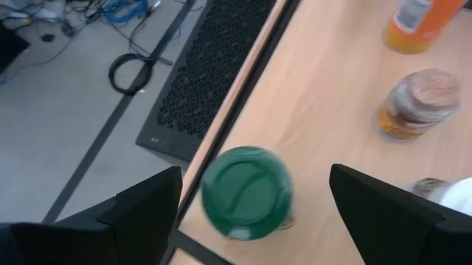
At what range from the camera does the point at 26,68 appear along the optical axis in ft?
5.442

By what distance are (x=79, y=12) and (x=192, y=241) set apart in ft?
7.151

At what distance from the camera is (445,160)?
19.7cm

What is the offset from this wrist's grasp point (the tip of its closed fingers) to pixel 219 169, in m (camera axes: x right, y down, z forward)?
(-0.019, -0.002, 0.010)

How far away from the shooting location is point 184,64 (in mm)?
699

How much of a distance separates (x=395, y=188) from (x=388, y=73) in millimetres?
200

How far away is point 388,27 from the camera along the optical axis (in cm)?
23.7

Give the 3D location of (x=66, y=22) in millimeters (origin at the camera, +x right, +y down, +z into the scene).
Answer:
(-1258, -830, 1737)

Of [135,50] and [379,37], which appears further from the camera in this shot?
[135,50]

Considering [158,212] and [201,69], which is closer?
[158,212]

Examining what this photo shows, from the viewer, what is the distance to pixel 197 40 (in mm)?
724

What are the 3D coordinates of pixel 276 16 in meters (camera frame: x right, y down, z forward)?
(0.072, -0.225, 0.450)

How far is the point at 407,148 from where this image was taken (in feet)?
0.675

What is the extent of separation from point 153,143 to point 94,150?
0.928m

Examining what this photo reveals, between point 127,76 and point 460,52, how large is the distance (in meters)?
1.558

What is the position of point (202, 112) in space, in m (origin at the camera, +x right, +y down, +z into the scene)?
(-0.094, -0.060, 0.632)

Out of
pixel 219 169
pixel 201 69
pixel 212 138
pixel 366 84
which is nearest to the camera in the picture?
pixel 219 169

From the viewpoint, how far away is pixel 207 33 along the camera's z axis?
0.728 meters

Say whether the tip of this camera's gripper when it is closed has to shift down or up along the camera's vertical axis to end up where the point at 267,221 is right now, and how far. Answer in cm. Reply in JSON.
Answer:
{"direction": "down", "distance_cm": 1.9}

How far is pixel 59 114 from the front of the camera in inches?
57.68

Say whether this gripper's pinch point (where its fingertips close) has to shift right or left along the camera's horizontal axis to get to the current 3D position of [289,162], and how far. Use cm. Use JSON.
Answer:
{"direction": "right", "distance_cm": 3.8}

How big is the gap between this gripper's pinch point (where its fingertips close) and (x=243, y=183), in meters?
0.009

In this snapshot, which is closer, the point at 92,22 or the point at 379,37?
the point at 379,37

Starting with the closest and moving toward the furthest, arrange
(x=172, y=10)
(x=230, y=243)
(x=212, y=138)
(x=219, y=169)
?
(x=219, y=169)
(x=230, y=243)
(x=212, y=138)
(x=172, y=10)

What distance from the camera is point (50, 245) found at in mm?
40

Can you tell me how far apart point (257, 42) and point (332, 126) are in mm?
285

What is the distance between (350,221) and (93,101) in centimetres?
166.8
